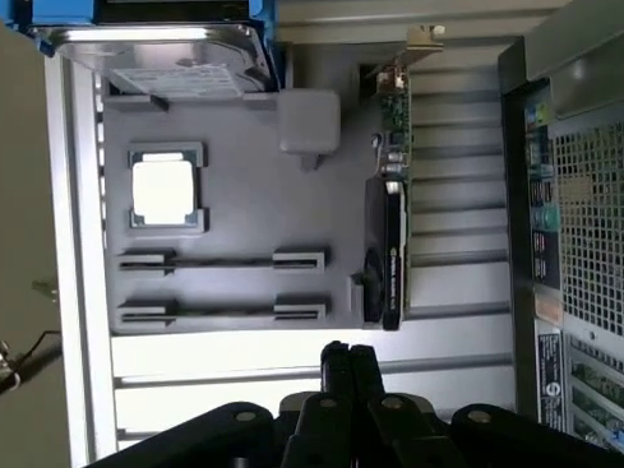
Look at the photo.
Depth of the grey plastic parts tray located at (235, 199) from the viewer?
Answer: 36.2 centimetres
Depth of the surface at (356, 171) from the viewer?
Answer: 36.0 centimetres
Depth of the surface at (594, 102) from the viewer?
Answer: 26.2 centimetres
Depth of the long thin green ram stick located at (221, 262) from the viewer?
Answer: 36.4 centimetres
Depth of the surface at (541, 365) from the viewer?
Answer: 36.2 centimetres
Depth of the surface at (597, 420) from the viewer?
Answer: 32.0 centimetres
